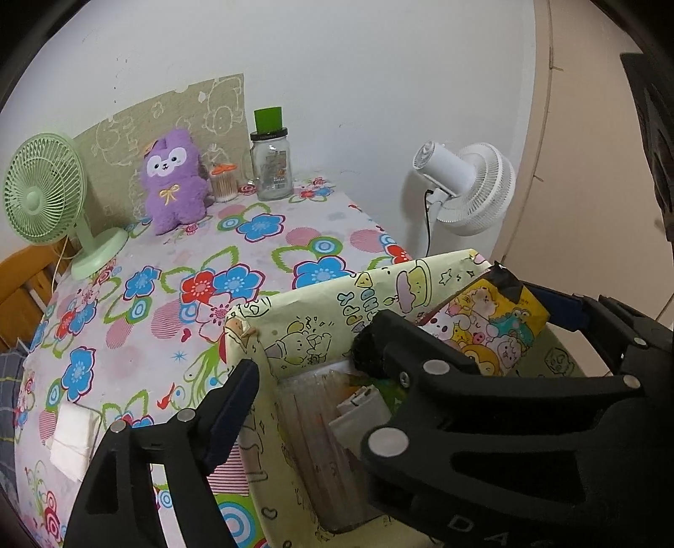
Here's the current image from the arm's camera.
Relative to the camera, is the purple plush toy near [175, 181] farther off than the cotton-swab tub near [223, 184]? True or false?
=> False.
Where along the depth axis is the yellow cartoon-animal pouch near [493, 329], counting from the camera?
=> 0.113m.
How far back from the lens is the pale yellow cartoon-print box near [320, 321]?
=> 0.171m.
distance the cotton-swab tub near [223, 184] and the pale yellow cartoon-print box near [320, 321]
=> 0.449m.
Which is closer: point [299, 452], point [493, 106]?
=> Point [299, 452].
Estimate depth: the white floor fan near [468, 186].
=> 0.575m.
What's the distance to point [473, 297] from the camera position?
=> 0.123m.
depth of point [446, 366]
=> 0.064m.
